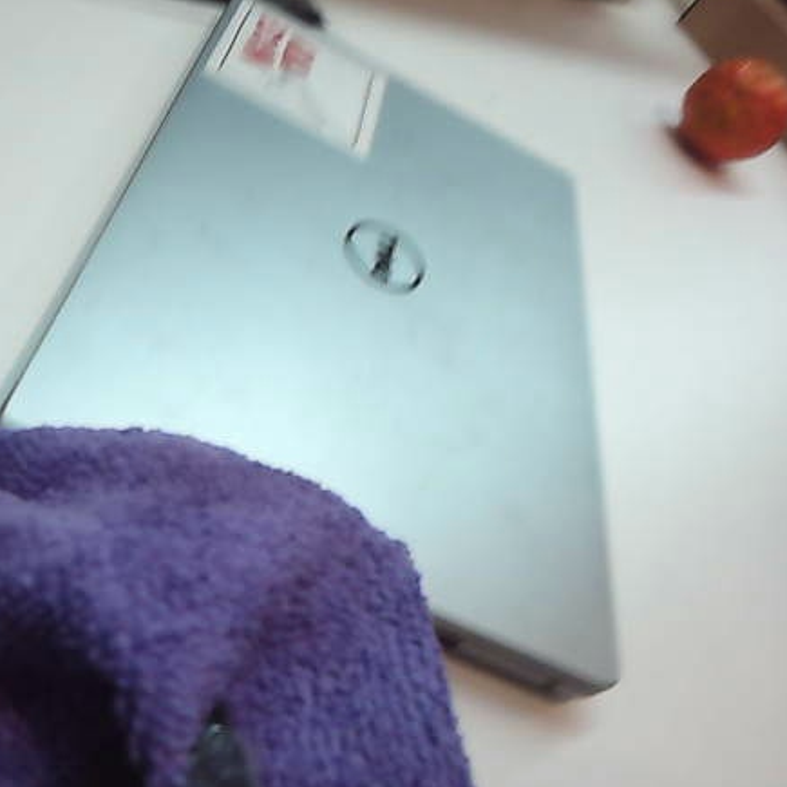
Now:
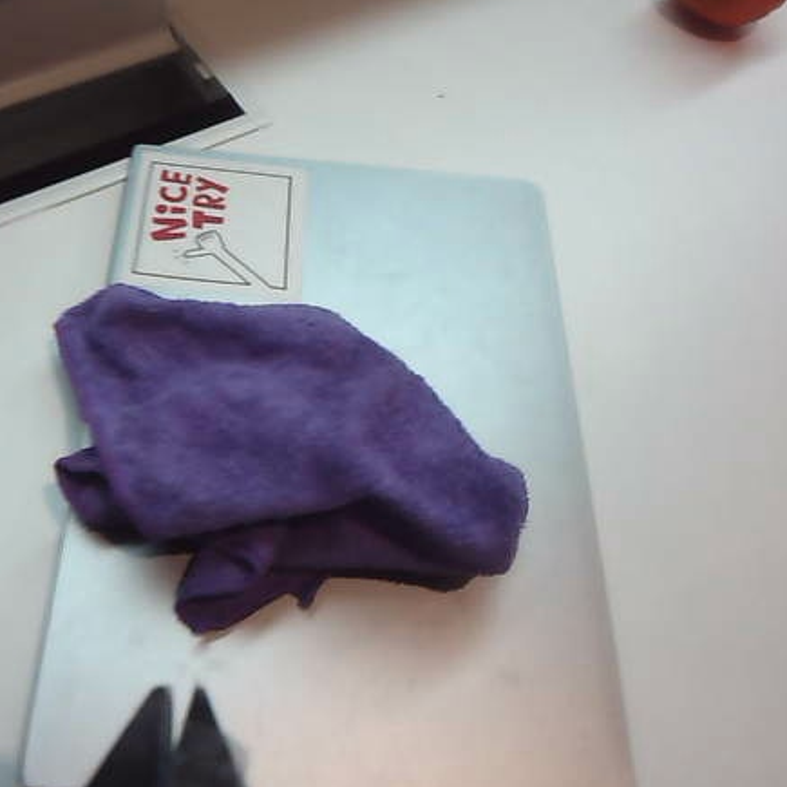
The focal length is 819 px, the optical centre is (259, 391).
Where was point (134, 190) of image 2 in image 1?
[235, 12]
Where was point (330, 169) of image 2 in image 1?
[407, 84]
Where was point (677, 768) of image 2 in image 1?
[643, 667]
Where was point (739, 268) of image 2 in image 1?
[713, 317]
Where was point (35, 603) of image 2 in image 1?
[43, 286]
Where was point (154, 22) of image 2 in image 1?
out of view
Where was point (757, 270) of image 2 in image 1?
[726, 324]
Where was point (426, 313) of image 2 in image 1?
[475, 216]
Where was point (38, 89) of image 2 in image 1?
out of view
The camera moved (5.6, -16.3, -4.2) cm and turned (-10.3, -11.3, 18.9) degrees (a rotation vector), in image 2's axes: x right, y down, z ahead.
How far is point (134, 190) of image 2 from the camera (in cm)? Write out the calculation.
In image 1: (235, 12)
Lens distortion: small
Without the rotation = (235, 12) rotated by (10.3, 11.3, -18.9) degrees = (240, -177)
Shift in y = -177 − 190 = -367 px
Pixels from centre = -177 − 391 = -568 px
Depth = (focal length × move down − pixels from centre × move ahead) / shift = (819 × (-16.3) − (-568) × (-4.2)) / (-367) = (-13349.7 − 2385.6) / (-367) = -15735.3 / (-367) = 42.9 cm
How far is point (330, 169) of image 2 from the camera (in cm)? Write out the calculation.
In image 1: (407, 84)
Lens distortion: small
Without the rotation = (407, 84) rotated by (10.3, 11.3, -18.9) degrees = (450, -182)
Shift in y = -182 − 169 = -351 px
Pixels from centre = -182 − 391 = -573 px
Depth = (focal length × move down − pixels from centre × move ahead) / shift = (819 × (-16.3) − (-573) × (-4.2)) / (-351) = (-13349.7 − 2406.6) / (-351) = -15756.3 / (-351) = 44.9 cm
